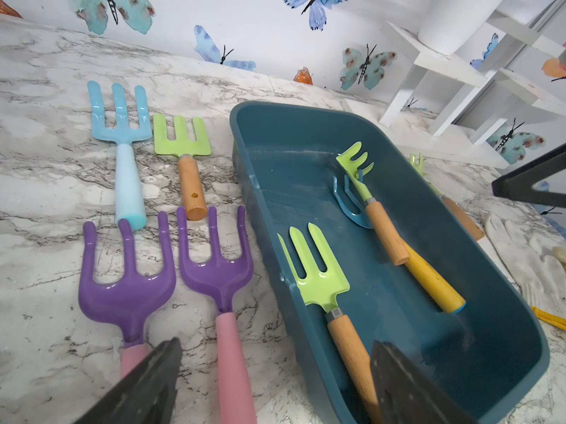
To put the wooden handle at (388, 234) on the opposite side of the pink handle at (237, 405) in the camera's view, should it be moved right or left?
left
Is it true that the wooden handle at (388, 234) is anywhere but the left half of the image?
yes
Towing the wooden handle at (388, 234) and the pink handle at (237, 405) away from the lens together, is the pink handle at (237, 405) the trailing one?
yes
